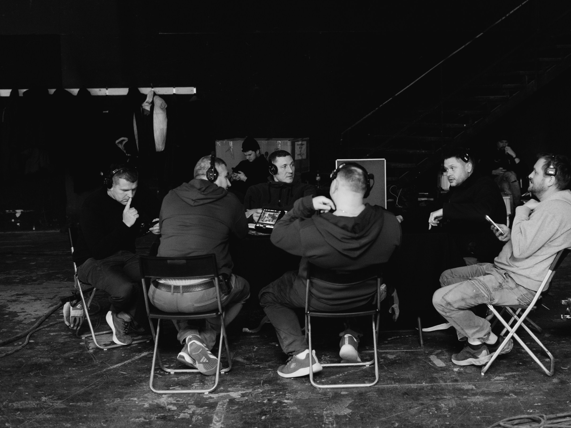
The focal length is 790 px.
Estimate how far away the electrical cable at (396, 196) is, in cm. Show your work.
Opposite edges: (395, 185), (395, 207)
Real size ≈ 19.1 cm
Size in the image = 207 - 185 = 22 px
Distance = focal length × real size / size in the image = 790 × 19.1 / 22 = 685.9 cm
